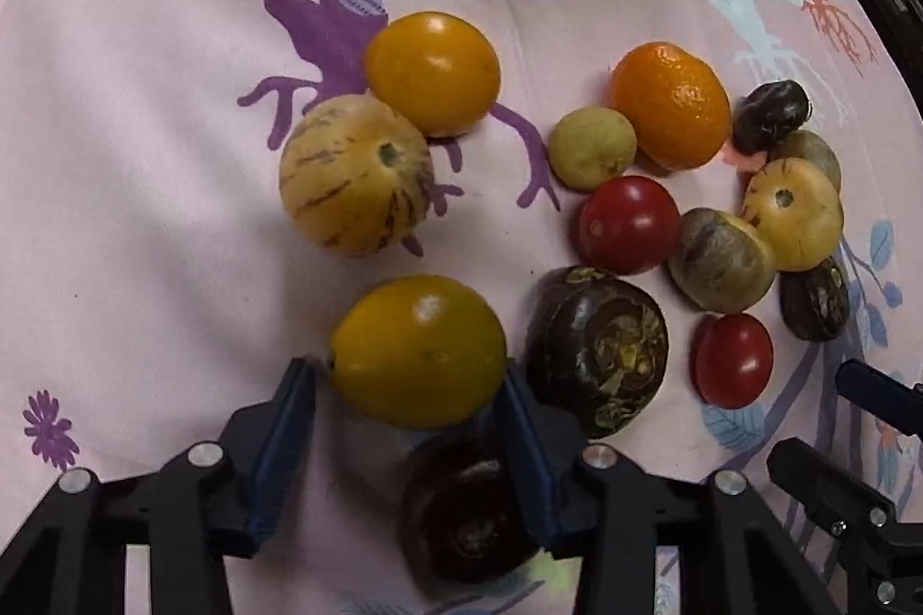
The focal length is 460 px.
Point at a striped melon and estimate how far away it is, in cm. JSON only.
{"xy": [354, 180], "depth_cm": 10.4}
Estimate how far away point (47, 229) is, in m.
0.124
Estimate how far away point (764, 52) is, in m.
0.180
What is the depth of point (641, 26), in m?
0.170
